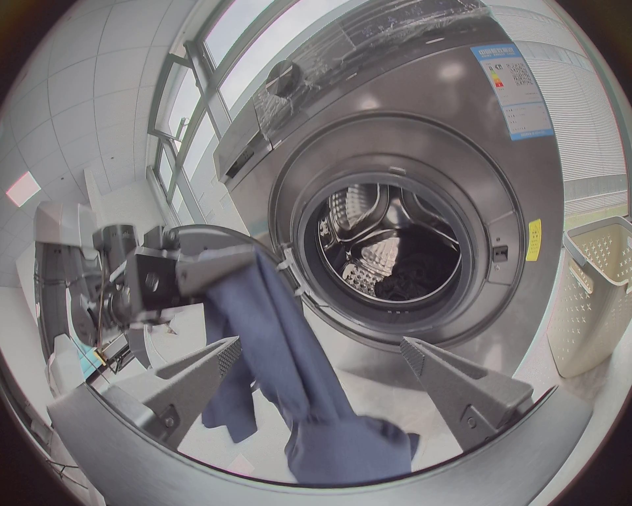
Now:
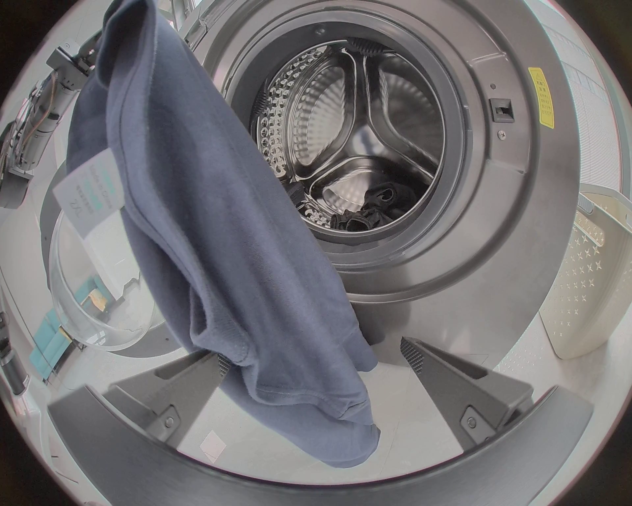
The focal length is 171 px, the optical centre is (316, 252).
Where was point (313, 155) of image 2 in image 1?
[352, 222]
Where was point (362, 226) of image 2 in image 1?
[402, 297]
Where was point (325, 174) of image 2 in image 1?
[364, 238]
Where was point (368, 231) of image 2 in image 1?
[407, 301]
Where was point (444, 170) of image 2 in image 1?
[458, 287]
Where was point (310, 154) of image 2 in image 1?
[349, 220]
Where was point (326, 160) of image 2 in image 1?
[365, 229]
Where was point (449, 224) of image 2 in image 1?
[460, 311]
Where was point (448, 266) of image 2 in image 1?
[460, 332]
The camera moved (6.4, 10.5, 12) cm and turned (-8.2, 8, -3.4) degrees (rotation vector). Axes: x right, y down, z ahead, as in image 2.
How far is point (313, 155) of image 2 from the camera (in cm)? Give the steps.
Match in image 1: (352, 222)
Lens distortion: too large to triangulate
Estimated depth ≈ 46.8 cm
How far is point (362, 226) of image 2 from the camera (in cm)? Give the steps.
Match in image 1: (402, 297)
Lens distortion: too large to triangulate
Estimated depth ≈ 29.4 cm
